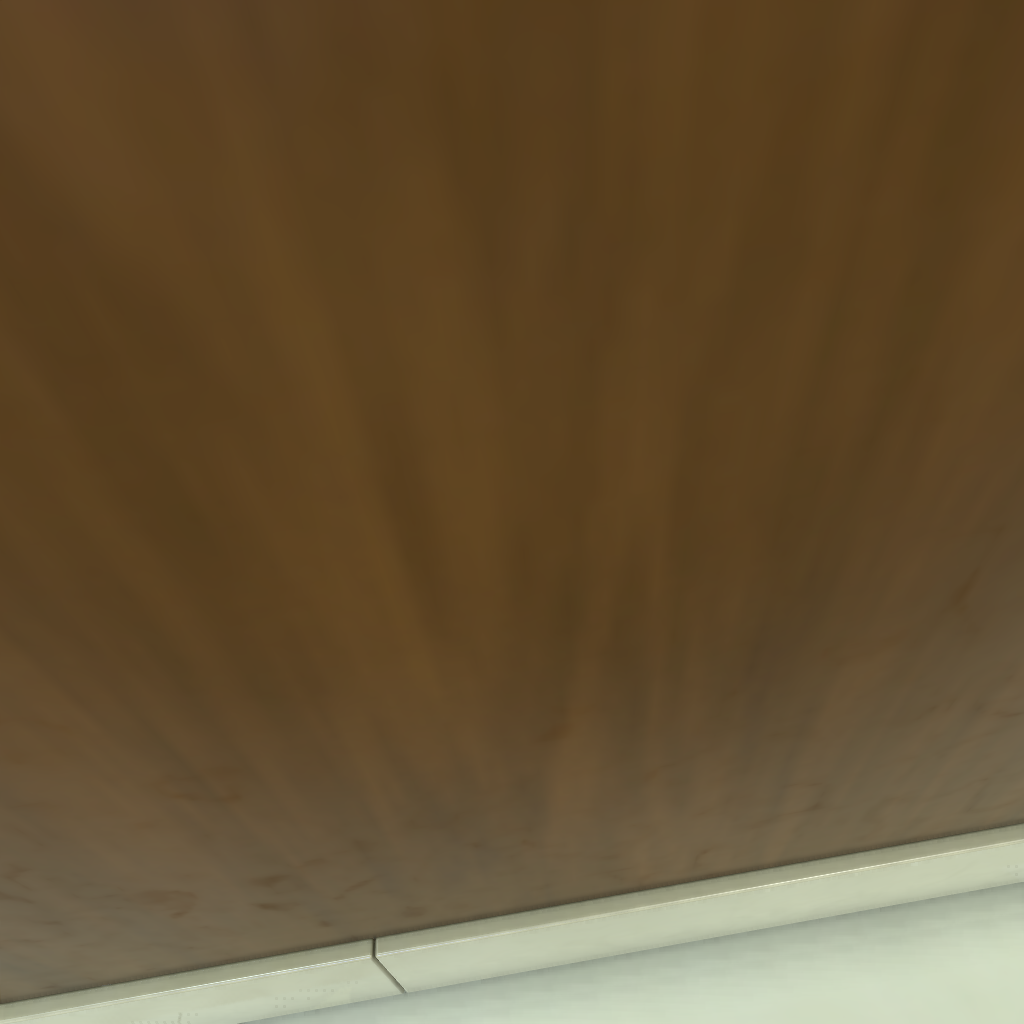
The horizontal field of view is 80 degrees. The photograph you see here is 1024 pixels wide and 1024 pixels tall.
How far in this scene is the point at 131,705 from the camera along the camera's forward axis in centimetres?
19.8

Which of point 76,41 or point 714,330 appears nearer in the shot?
point 76,41

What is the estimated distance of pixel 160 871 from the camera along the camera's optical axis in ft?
0.916

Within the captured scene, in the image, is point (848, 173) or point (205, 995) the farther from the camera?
point (205, 995)

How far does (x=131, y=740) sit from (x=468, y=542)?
14.4 centimetres

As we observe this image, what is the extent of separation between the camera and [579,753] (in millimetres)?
257

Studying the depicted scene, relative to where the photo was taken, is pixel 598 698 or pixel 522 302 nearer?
pixel 522 302

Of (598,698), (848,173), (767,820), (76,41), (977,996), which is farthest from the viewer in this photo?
(977,996)

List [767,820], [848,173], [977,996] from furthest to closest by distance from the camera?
1. [977,996]
2. [767,820]
3. [848,173]

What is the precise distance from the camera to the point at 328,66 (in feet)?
0.322

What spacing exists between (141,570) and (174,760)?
9.9cm

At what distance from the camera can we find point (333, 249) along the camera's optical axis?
116mm

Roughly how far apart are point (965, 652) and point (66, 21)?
318 millimetres

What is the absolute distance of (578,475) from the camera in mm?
159

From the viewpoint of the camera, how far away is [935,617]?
8.82 inches

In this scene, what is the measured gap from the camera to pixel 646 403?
14.7 centimetres

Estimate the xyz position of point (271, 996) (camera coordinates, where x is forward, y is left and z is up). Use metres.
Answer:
(0.392, 0.155, -0.312)

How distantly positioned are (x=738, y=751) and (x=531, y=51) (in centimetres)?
27.2

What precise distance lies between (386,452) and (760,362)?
92 mm

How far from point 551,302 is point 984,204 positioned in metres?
0.092

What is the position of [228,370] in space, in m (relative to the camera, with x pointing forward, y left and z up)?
(0.129, 0.060, 0.030)

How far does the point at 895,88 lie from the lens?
110 millimetres

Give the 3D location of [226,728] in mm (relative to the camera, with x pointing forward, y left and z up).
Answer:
(213, 100, -76)
